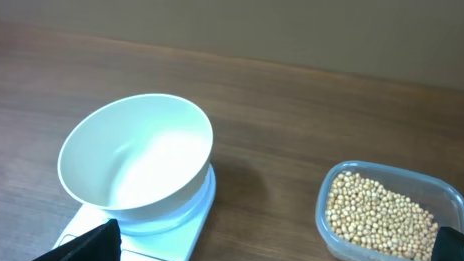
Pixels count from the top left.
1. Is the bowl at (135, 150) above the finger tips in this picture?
Yes.
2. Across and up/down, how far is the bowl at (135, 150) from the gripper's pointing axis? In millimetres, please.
193 mm left; 142 mm down.
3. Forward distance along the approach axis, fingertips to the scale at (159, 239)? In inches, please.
~8.2 in.
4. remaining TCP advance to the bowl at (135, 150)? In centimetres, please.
~30.7 cm.
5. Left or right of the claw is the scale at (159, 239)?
Left.
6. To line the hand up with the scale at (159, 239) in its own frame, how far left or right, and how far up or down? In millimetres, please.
137 mm left; 203 mm down.
